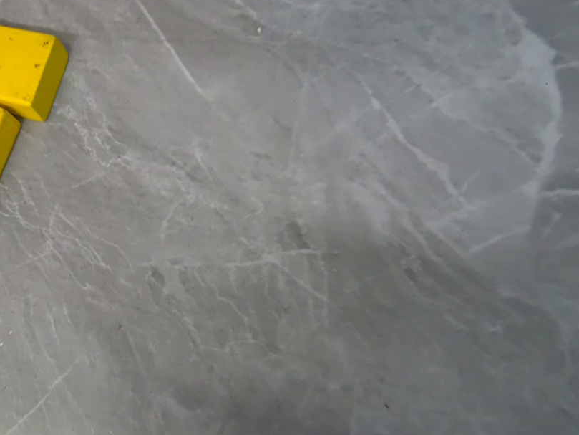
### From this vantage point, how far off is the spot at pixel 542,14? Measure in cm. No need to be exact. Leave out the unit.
20

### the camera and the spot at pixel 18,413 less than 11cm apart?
no

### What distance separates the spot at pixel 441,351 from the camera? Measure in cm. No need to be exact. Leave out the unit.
17

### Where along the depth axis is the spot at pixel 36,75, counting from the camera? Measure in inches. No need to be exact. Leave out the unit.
7

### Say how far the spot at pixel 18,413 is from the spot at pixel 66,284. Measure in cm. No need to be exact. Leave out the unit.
5

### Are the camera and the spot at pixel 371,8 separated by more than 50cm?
no

